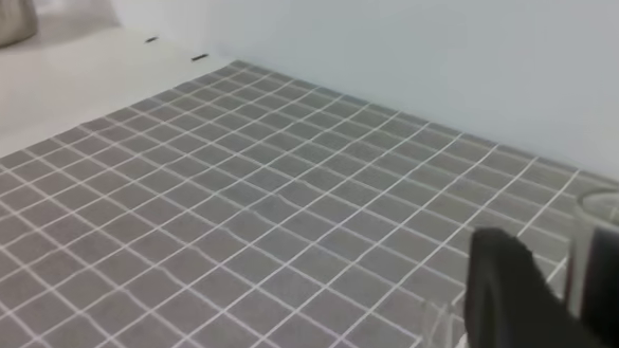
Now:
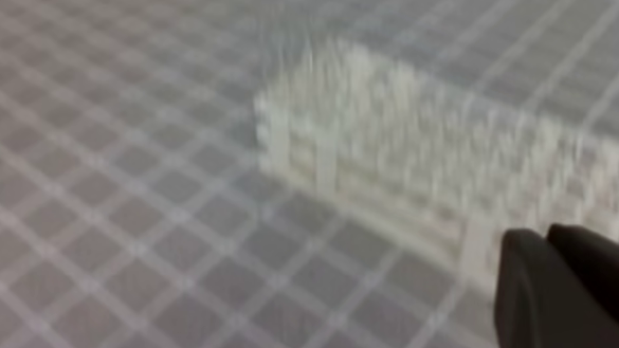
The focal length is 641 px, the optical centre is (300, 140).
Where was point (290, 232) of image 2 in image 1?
out of view
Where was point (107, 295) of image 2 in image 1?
out of view
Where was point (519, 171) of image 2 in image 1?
out of view
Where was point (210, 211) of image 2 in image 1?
out of view
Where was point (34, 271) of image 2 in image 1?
out of view
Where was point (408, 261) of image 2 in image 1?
out of view
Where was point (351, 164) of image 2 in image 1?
out of view
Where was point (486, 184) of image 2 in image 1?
out of view
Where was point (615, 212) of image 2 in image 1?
out of view
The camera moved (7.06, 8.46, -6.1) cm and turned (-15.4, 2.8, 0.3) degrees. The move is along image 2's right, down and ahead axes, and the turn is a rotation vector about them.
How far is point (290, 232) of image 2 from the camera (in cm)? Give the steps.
Same point in image 1: out of view, so can't triangulate
Depth by eye ≈ 44.7 cm
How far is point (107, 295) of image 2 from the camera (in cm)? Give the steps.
Same point in image 1: out of view, so can't triangulate
Depth by eye ≈ 41.1 cm
